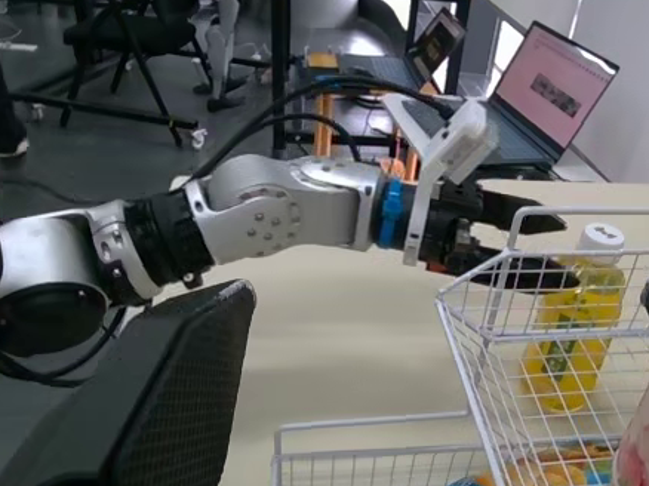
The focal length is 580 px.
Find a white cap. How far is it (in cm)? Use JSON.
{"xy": [599, 237], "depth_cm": 40.0}
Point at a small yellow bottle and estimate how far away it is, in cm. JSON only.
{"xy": [562, 371], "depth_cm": 44.1}
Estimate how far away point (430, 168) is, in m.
0.368
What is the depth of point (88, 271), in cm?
35.2
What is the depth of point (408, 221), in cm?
38.9
